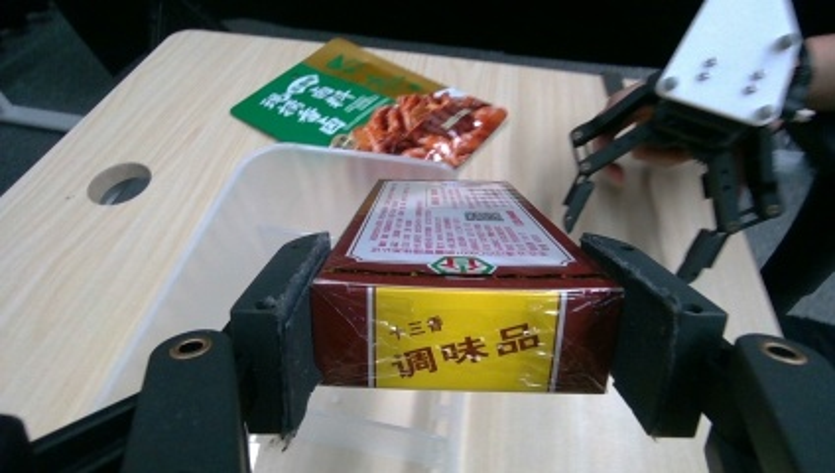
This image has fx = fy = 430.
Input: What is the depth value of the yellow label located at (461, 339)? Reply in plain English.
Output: The yellow label located at (461, 339) is at a depth of 80 mm.
